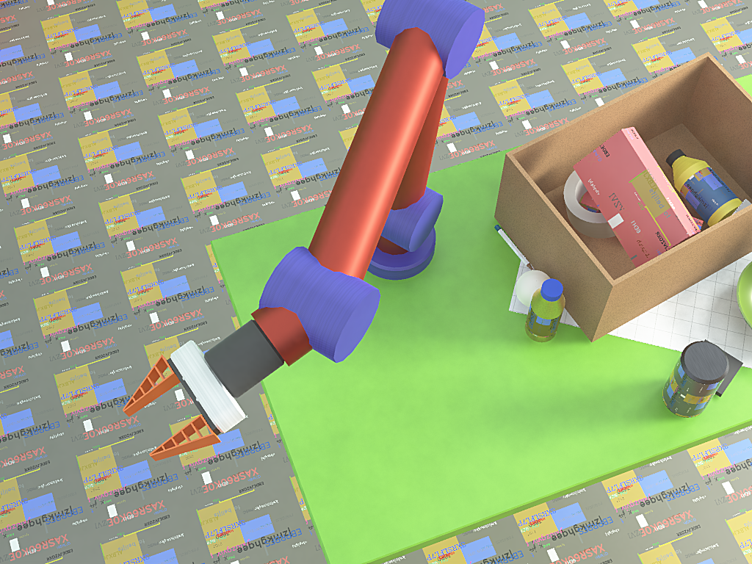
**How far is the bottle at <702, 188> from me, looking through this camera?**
1.84 m

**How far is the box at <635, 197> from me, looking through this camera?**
1.70 m

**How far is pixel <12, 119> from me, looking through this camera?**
2.87 m

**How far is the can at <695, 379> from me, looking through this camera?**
1.61 m

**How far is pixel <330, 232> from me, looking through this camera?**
1.34 m

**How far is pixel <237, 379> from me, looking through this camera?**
1.31 m

